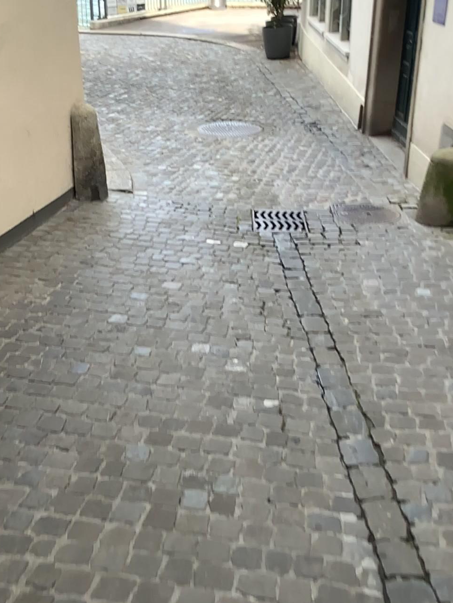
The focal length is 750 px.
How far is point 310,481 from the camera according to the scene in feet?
8.43

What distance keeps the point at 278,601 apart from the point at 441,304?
7.33ft

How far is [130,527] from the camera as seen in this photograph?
2.31m

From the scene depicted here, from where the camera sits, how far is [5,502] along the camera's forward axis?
93.8 inches

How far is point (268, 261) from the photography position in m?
4.48

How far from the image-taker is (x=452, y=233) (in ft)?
16.3

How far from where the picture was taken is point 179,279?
13.6 ft

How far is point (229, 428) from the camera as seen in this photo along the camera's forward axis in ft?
9.34

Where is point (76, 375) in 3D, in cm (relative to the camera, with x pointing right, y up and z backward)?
(-62, -30, -315)

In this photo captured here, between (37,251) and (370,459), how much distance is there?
2.52 meters

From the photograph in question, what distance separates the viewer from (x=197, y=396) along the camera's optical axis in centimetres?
305

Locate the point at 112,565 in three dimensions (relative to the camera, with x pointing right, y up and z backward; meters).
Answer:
(-0.32, -0.73, -2.15)

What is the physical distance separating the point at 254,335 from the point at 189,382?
53 cm

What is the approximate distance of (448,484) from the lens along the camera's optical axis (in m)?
2.54

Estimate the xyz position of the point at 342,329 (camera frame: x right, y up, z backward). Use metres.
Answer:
(0.56, -0.13, -3.67)

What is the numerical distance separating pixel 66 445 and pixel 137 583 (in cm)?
72

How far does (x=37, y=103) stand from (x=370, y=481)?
3288mm
